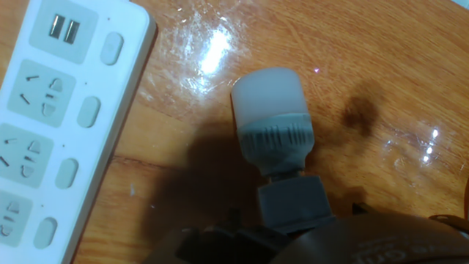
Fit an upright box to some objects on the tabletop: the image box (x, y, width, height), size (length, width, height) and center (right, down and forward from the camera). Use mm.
- white light bulb: [232, 67, 77, 61], [44, 31, 51], [19, -25, 223] mm

